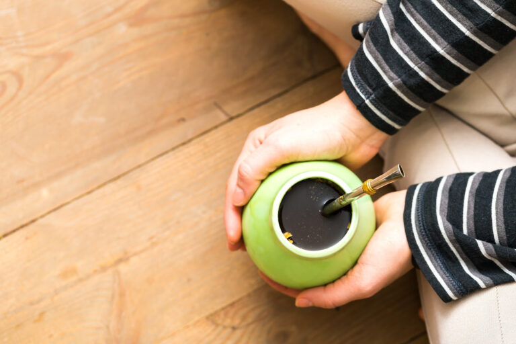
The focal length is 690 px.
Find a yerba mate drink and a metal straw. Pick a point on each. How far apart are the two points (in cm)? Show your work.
Yerba mate drink: at (304, 226), depth ≈ 47.1 cm
Metal straw: at (364, 190), depth ≈ 44.0 cm
Offset in the image plane ≈ 4.4 cm
Depth offset = 47.1 - 44.0 = 3.1 cm
Distance = √(offset in the image plane² + depth offset²) = √(4.4² + 3.1²) = 5.4 cm
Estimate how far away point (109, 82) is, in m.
0.66
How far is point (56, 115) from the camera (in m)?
0.65
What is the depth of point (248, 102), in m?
0.67
